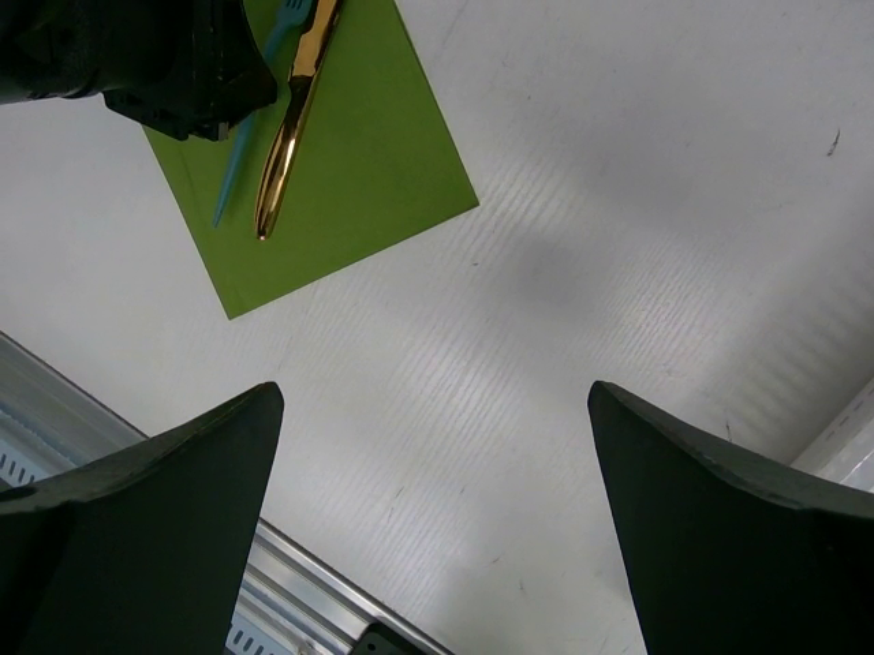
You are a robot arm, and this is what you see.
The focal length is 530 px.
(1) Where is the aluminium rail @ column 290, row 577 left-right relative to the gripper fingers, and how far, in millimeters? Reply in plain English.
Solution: The left-right offset of the aluminium rail @ column 290, row 577 with respect to the end effector is 116 millimeters to the left.
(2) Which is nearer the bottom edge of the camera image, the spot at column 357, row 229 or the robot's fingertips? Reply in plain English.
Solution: The robot's fingertips are nearer the bottom of the camera image than the spot at column 357, row 229.
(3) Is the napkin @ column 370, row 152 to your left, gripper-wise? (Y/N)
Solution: Y
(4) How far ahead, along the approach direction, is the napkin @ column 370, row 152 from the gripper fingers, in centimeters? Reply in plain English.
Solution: The fingertips would draw even with the napkin @ column 370, row 152 after a forward move of 22.0 centimeters.
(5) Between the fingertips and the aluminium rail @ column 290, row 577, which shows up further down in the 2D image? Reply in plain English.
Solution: In the 2D image, the aluminium rail @ column 290, row 577 appears further down.
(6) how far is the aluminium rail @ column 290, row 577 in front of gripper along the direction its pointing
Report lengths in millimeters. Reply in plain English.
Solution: For the fingertips to be even with the aluminium rail @ column 290, row 577, the arm must advance 36 millimeters.
